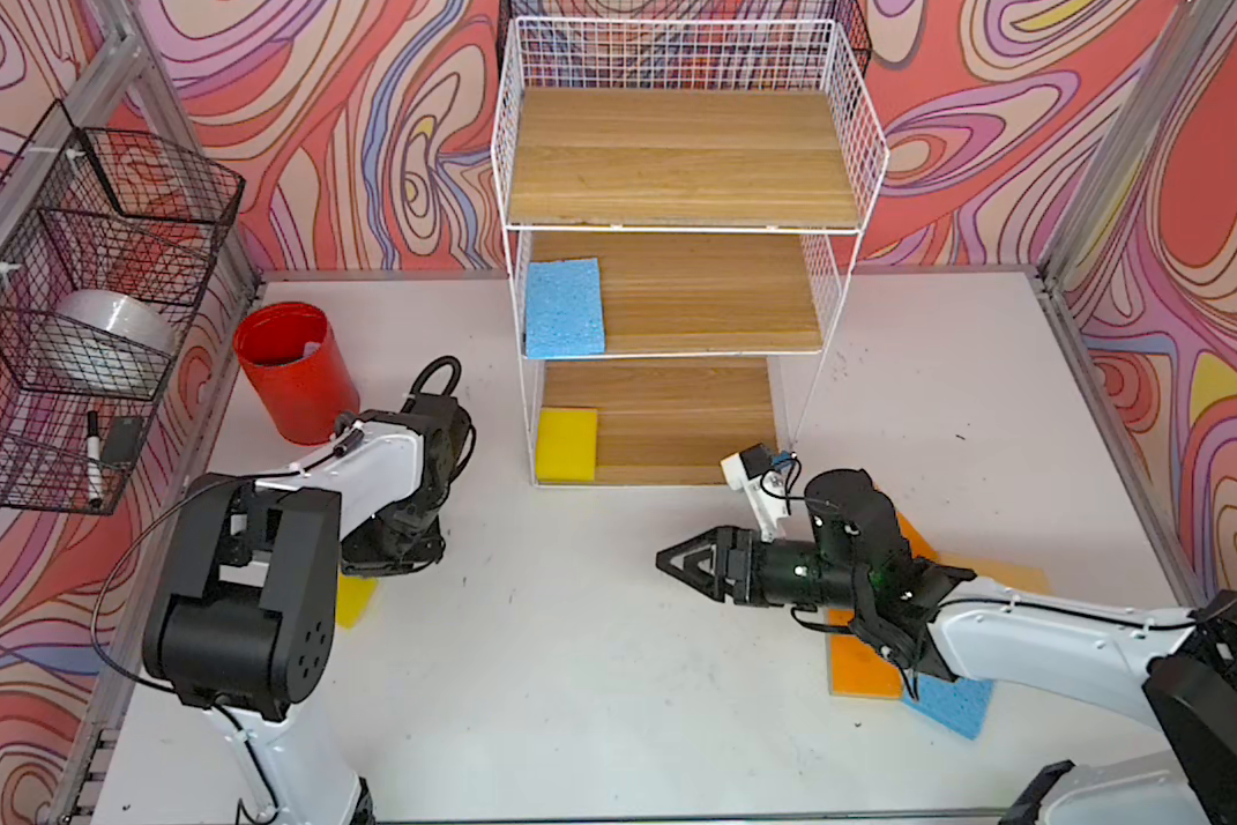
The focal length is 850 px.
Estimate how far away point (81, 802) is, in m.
0.799
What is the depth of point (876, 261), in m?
1.278
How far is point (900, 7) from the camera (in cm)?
100.3
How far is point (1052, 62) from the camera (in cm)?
104.5
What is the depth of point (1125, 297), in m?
1.124
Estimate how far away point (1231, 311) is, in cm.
92.4
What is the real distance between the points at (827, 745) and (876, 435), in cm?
38.7
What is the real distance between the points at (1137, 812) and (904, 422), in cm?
56.7
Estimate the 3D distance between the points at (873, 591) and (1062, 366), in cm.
63.5
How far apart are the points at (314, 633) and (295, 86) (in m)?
0.761
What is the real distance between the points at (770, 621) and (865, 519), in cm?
29.4
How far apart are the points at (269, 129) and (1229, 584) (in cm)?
125.8
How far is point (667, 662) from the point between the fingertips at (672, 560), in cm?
12.8
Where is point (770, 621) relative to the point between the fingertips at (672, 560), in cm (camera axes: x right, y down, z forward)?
11.1, 8.4, 8.0
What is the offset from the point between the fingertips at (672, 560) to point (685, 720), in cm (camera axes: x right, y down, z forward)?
1.4, 16.4, 1.8
